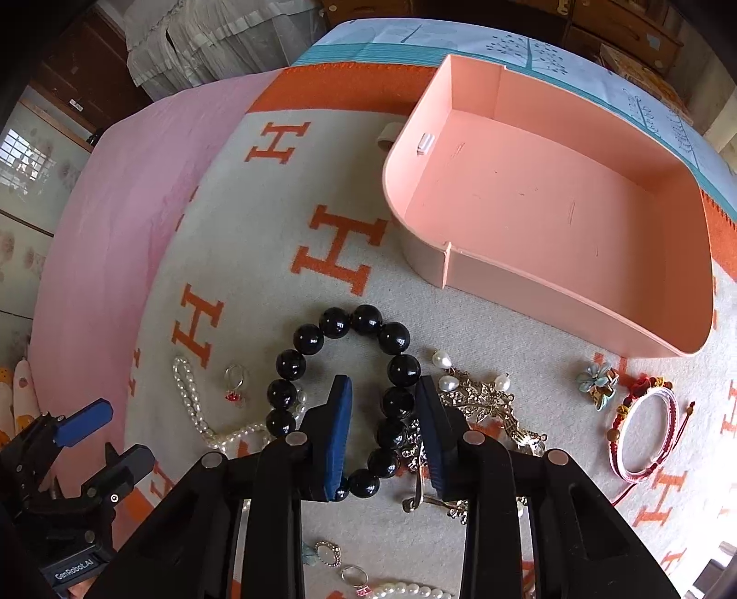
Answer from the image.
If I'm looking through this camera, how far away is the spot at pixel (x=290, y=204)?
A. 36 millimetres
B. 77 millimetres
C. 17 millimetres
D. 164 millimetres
D

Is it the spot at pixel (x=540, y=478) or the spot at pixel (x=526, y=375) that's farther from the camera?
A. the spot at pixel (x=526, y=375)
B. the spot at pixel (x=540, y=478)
A

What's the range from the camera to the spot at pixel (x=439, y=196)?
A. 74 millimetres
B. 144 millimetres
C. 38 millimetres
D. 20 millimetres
B

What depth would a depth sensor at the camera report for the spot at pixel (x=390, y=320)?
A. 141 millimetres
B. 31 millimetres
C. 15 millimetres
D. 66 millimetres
A

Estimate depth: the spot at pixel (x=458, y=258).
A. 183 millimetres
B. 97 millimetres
B

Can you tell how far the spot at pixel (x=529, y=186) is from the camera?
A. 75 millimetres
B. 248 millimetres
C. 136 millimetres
C

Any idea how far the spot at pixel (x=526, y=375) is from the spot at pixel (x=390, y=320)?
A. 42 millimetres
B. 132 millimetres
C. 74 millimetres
C

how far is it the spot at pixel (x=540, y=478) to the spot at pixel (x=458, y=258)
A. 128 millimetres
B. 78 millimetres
B

